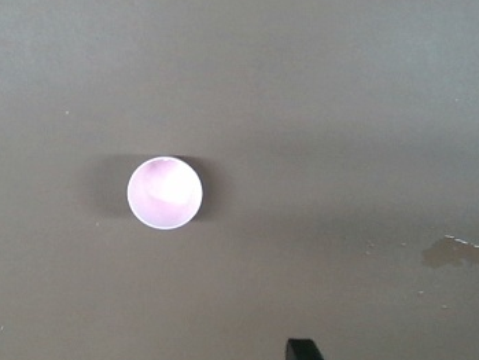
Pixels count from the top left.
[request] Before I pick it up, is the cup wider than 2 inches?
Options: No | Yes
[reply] Yes
